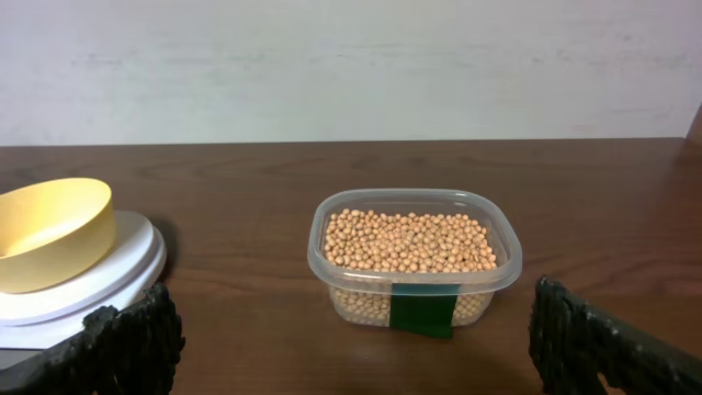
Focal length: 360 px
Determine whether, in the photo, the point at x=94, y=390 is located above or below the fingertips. Below
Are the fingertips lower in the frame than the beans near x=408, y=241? Yes
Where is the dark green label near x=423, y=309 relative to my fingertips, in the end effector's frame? Right by 56 millimeters, down by 117 millimeters and forward by 135 millimeters
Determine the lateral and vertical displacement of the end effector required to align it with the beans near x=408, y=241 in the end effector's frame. Right by 50 millimeters and down by 87 millimeters
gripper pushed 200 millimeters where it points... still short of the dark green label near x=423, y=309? No
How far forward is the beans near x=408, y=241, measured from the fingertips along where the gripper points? 182 millimeters
